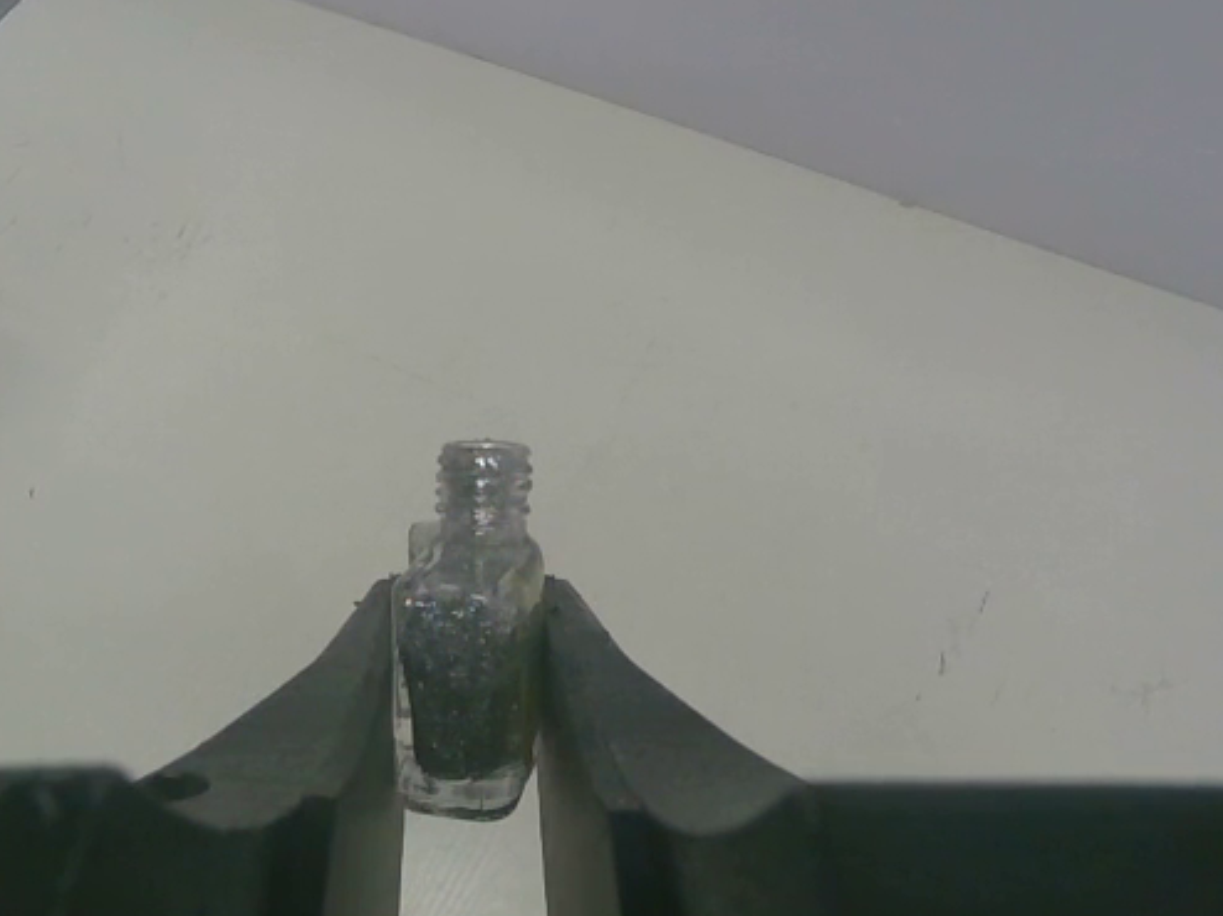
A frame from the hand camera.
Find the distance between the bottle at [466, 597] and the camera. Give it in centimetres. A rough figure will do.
approximately 12 cm

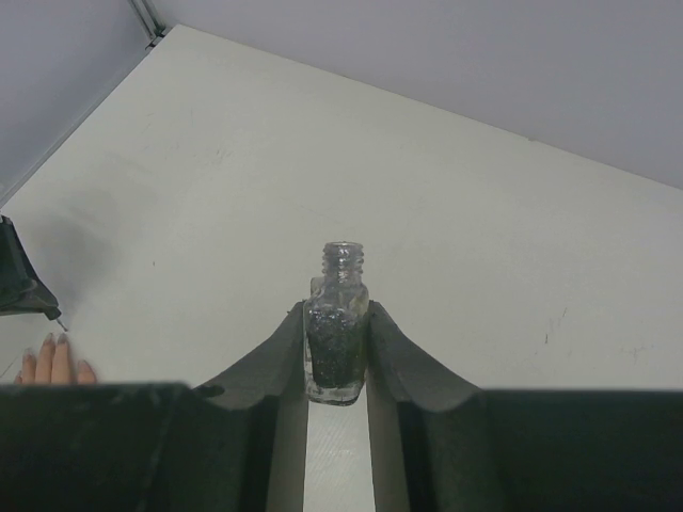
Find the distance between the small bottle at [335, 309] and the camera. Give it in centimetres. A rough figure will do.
approximately 12 cm

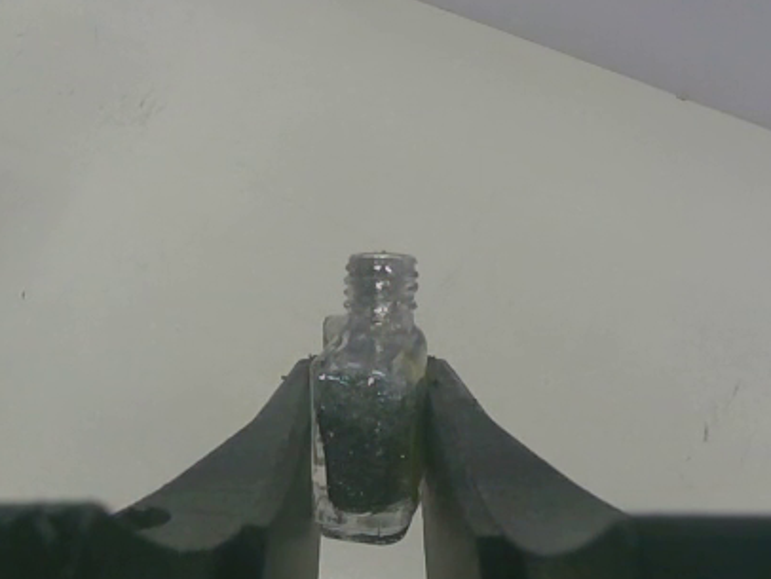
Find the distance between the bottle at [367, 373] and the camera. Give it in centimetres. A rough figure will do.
approximately 12 cm

